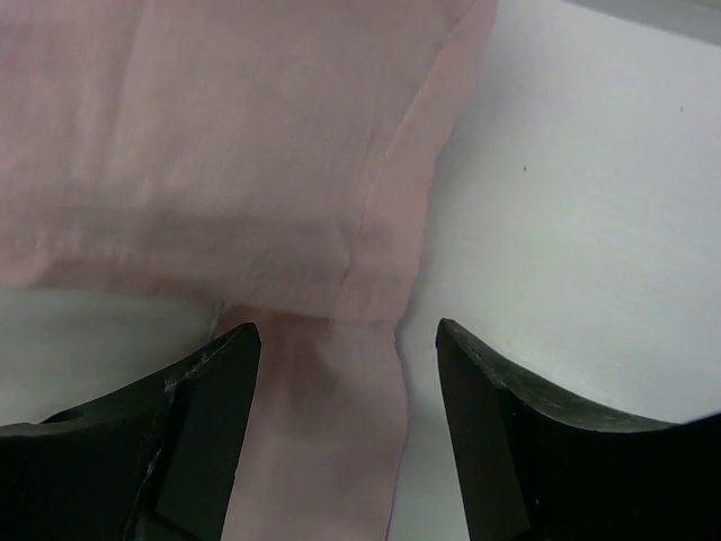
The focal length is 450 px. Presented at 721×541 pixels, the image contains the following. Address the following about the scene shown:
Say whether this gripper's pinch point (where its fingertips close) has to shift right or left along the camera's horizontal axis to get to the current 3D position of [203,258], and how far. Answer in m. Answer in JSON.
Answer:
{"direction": "left", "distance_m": 0.055}

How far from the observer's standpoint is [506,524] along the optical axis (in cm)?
8.2

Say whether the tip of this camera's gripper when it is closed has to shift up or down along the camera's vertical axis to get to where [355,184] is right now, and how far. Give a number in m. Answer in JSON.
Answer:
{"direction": "up", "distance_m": 0.054}

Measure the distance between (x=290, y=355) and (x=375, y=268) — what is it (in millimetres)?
48

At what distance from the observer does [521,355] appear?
0.195 meters

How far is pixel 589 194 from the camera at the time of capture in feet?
0.676

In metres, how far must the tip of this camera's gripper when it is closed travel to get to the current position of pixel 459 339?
0.040

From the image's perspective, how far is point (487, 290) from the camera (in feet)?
0.665

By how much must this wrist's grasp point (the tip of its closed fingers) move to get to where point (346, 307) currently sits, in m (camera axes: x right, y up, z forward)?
(-0.001, 0.005, 0.030)

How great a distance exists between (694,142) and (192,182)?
0.222m

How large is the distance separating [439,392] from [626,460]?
0.153m

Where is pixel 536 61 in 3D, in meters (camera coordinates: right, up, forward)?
(0.088, 0.105, 0.224)

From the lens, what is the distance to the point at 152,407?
8.1 cm

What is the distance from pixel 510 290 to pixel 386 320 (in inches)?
2.34

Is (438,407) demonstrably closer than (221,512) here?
No

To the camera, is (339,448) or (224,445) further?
(339,448)

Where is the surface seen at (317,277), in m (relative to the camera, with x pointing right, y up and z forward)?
(-0.017, -0.003, 0.177)

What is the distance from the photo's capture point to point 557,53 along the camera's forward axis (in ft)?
0.735

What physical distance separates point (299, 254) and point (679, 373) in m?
0.166

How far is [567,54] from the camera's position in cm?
22.3

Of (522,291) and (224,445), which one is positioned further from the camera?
(522,291)

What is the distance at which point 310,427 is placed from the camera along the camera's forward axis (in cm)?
17.7

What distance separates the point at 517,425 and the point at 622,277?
15.3cm

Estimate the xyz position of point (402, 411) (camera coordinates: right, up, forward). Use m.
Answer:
(0.017, -0.058, 0.185)

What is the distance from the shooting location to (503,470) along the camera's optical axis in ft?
0.271
